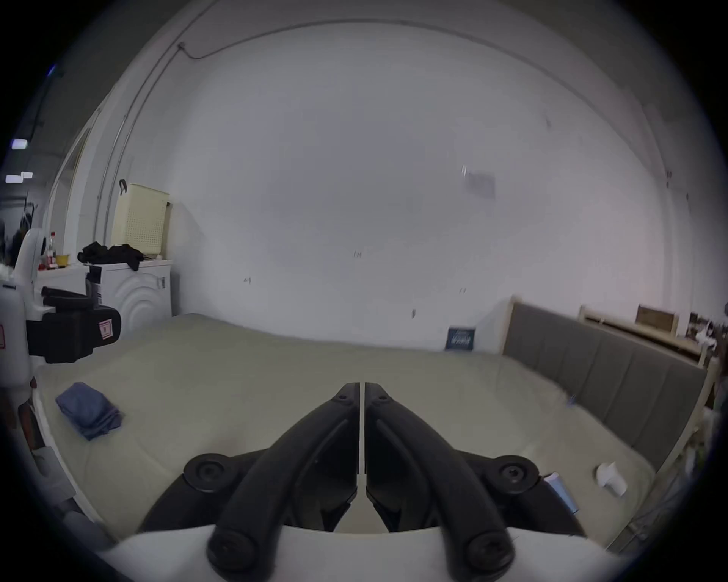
Query: What's the camera depth reading for the spot at (432, 127)? Measure in centimetres. A rough figure will do. Reply in plain English.
Result: The spot at (432, 127) has a depth from the camera of 102 centimeters.
Query: Let me know the depth of the spot at (325, 244). Measure in centimetres. A rough figure will do. Reply in plain English.
Result: The spot at (325, 244) lies at roughly 113 centimeters from the camera.
Query: Distance between the spot at (432, 127) and the spot at (335, 234) please
Measure in centimetres. A rough figure will do. Reply in plain English.
Result: The spot at (432, 127) and the spot at (335, 234) sit about 90 centimeters from each other.
Query: What distance separates the spot at (377, 205) from the camera? Measure in centimetres. A rough figure will do. Reply in plain English.
Result: Seen from the camera, the spot at (377, 205) lies at a depth of 110 centimeters.
Query: Tell me how far it is between the spot at (325, 244) and the spot at (474, 283). Measure in centimetres. A rough figure will do. Reply in plain English.
Result: distance from the spot at (325, 244) to the spot at (474, 283) is roughly 86 centimeters
